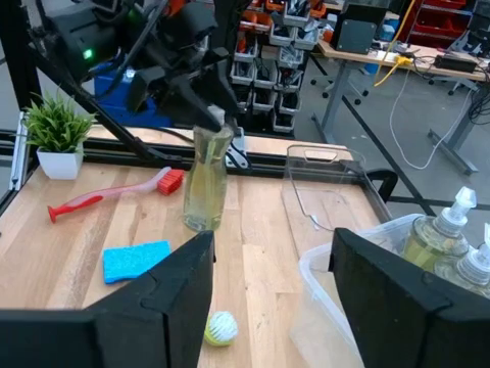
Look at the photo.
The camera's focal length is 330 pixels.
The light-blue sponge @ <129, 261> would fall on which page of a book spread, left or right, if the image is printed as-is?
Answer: Left
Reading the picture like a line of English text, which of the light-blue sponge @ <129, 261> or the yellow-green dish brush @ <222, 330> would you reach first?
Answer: The light-blue sponge
